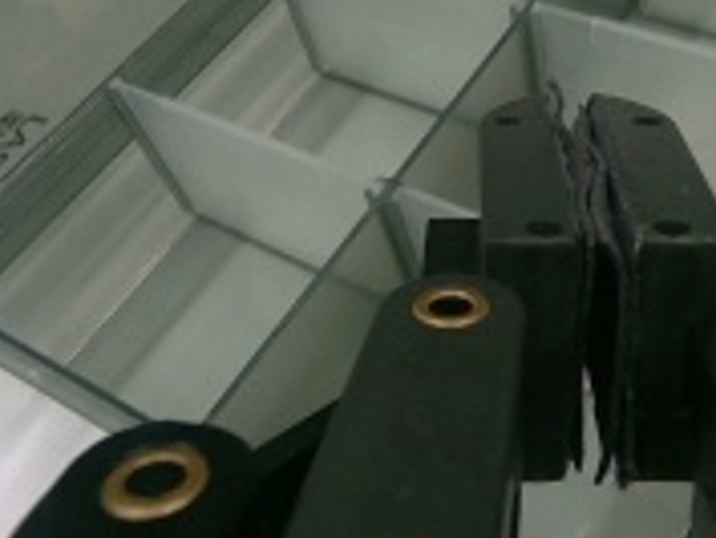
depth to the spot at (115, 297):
20 centimeters
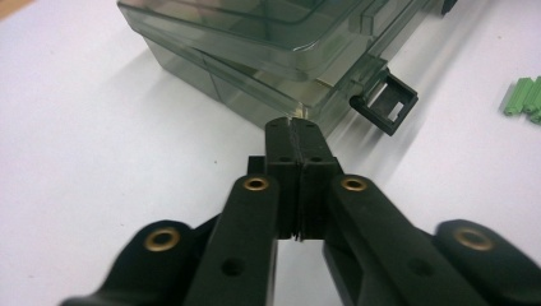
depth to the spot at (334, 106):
12 centimeters
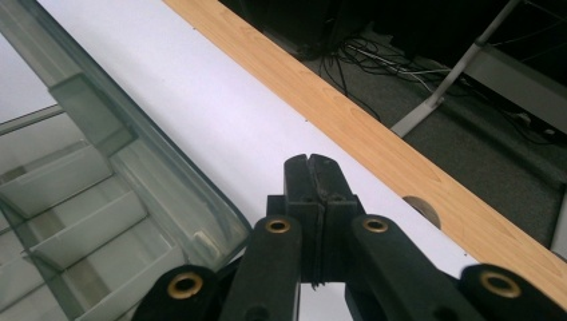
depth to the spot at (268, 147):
29 centimeters
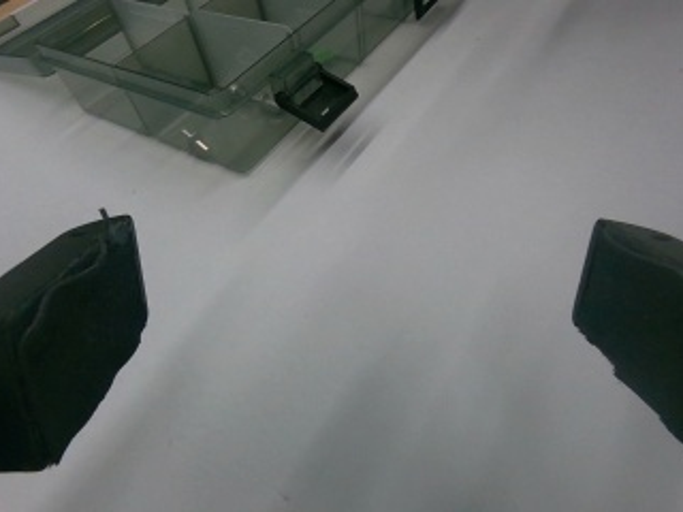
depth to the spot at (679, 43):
22 centimeters
